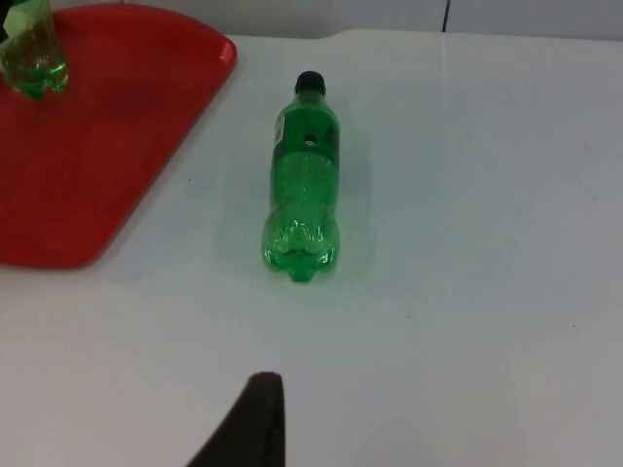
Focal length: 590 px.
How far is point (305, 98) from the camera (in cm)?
56.7
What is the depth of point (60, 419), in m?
0.41
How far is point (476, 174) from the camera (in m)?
0.56
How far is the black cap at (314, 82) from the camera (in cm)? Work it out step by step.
Actual size ≈ 2.7 cm
Endpoints: (297, 81), (324, 83)
Size in pixels = √((324 − 297)² + (83 − 81)²) = 27 px
Distance from the camera = focal length × actual size ÷ size in pixels = 590 × 2.7 ÷ 27 = 59.0 cm
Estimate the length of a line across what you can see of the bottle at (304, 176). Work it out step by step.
Actual size ≈ 5.7 cm
Endpoints: (271, 176), (338, 176)
Size in pixels = 338 − 271 = 67 px
